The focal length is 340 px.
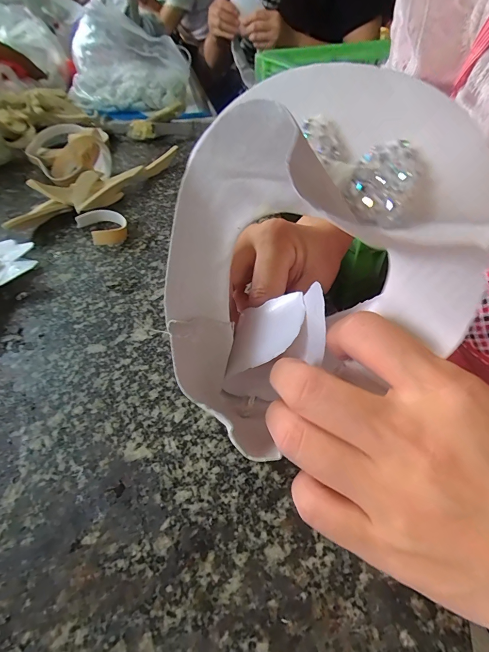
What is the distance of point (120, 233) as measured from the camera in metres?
0.317

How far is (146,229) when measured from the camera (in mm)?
334

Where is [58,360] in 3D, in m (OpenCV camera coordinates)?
(-0.121, 0.022, 0.220)

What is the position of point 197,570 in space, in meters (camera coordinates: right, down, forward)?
(-0.020, 0.102, 0.140)

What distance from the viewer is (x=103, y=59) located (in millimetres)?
655

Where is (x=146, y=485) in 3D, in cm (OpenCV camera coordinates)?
(-4.8, 7.8, 16.4)

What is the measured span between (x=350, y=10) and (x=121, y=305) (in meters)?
1.092

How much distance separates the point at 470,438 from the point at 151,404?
0.155 m

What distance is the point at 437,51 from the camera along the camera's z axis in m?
0.208

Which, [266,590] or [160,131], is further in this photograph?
[160,131]

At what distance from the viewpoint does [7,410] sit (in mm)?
193

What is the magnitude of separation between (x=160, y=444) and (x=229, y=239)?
112mm

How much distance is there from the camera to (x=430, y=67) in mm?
214

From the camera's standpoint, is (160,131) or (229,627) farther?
(160,131)

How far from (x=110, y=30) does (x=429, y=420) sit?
0.842 metres

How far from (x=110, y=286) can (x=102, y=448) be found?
5.51 inches

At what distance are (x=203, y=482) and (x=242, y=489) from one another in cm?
1.9

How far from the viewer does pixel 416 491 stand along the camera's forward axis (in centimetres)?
10.0

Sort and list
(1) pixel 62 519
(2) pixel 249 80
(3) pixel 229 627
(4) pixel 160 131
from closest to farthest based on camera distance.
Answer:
(3) pixel 229 627 < (1) pixel 62 519 < (4) pixel 160 131 < (2) pixel 249 80

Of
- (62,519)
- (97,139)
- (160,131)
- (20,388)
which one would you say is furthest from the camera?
(160,131)

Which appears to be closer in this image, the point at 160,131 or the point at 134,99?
the point at 160,131

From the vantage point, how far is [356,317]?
0.416ft

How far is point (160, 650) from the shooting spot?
123 mm
